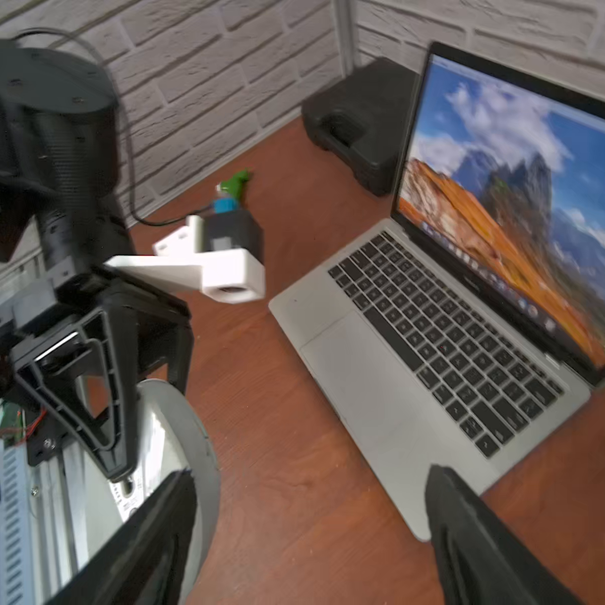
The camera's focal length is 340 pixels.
Is the silver laptop at (573, 219) to your left, gripper-wise? Return JSON. Answer: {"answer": false}
From what the wrist cam shows, up or down to be dead-on the silver laptop at (573, 219)? Return JSON. Answer: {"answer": "up"}
How far is the silver laptop at (573, 219) in front of your fingers, counting only the gripper's forward direction, in metres? Return JSON. Answer: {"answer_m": 0.220}
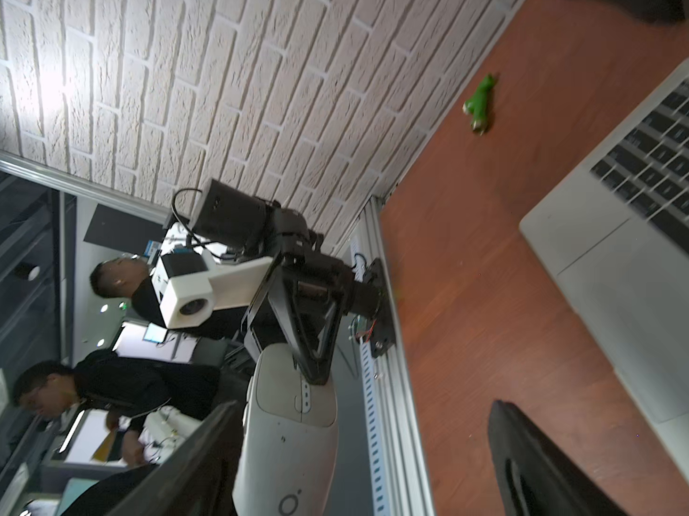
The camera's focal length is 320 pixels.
Is the slim silver laptop at (678, 236) to your left, gripper-wise? Return JSON. Answer: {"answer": false}
How far is the slim silver laptop at (678, 236) in front of your fingers, counting only the gripper's forward direction, in metres? Return JSON. Answer: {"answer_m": 0.159}
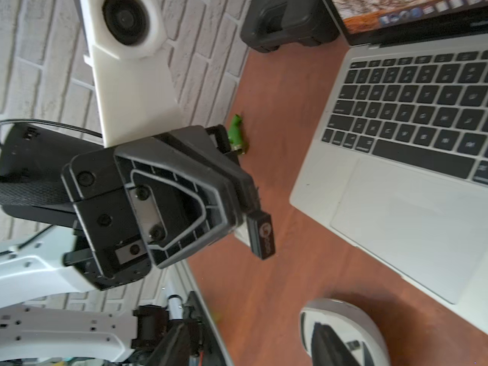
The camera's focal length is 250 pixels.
Is the laptop at (465, 169) to your left, gripper-wise? Return JSON. Answer: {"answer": false}
How far is the laptop at (465, 169) in front of your fingers, counting only the gripper's forward direction, in metres? Return JSON. Answer: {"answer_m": 0.134}
